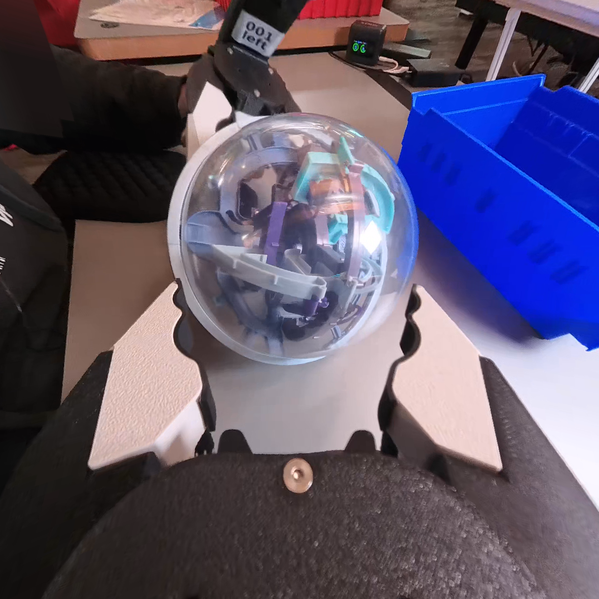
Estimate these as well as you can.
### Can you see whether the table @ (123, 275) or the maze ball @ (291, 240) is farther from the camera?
the table

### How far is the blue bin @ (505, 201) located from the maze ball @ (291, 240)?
roughly 0.222 m

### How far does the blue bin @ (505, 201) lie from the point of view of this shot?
roughly 0.227 m

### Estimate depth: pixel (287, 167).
roughly 0.136 m

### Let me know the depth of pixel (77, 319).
roughly 0.232 m

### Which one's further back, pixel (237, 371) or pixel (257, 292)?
pixel (237, 371)

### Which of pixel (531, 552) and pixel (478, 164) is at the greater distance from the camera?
pixel (478, 164)

